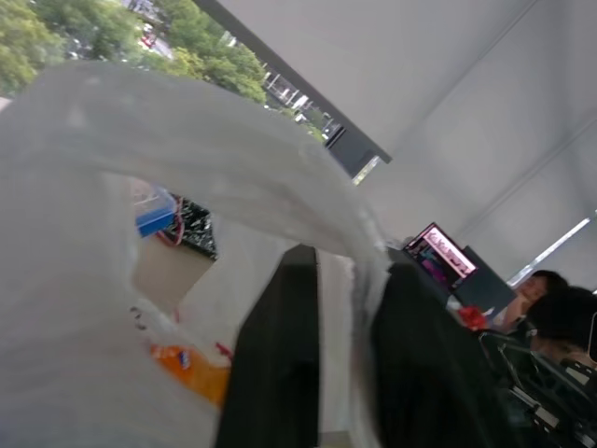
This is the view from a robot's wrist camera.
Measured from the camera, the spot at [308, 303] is 7 centimeters away.
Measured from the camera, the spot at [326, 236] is 8 centimeters away.
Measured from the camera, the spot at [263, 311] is 7 centimeters away.
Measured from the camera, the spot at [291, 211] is 8 centimeters away.
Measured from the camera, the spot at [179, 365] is 24 centimeters away.
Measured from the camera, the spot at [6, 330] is 17 centimeters away.
